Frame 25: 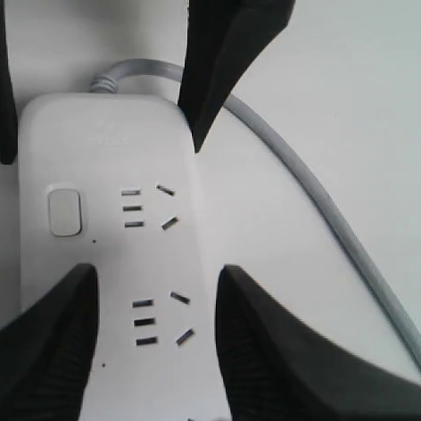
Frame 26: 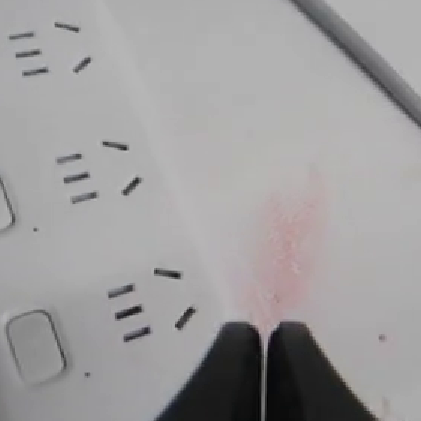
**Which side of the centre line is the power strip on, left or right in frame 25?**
left

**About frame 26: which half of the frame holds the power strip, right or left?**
left

